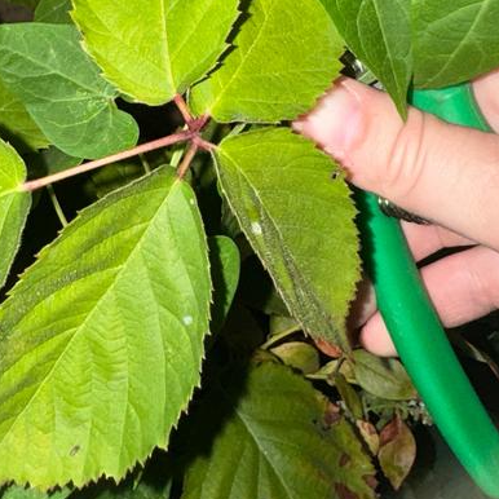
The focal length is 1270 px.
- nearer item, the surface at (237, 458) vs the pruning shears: The pruning shears
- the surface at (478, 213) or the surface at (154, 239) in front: The surface at (154, 239)
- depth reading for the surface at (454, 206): 0.378 m
